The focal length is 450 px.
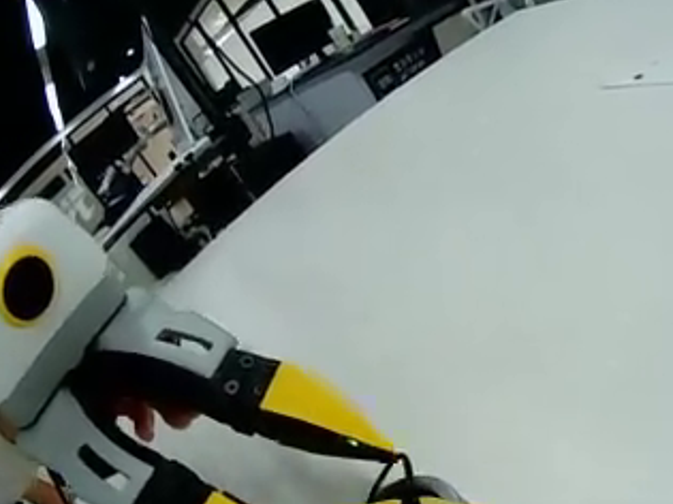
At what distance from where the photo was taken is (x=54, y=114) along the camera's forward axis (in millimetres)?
4622

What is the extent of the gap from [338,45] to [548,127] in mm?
2252

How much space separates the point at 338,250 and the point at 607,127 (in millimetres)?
232

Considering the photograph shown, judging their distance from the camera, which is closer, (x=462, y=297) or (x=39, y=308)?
(x=39, y=308)

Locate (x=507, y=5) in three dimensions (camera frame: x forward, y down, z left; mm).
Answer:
(1973, -1304, -832)

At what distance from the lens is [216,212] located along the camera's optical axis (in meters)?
3.65

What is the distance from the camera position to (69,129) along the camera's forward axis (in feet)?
16.70

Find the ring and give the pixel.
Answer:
[409, 492]

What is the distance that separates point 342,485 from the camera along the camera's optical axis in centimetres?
17.6

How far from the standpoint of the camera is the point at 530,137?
0.33m

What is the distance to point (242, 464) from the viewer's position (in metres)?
0.22

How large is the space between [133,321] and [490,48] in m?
0.73

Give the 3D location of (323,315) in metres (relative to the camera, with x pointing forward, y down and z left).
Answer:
(0.297, 0.041, 0.009)

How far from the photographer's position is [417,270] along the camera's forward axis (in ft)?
0.91

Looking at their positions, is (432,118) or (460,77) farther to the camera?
(460,77)

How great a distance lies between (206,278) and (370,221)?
238 mm

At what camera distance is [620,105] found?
29.7 centimetres

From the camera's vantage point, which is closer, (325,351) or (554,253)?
(554,253)
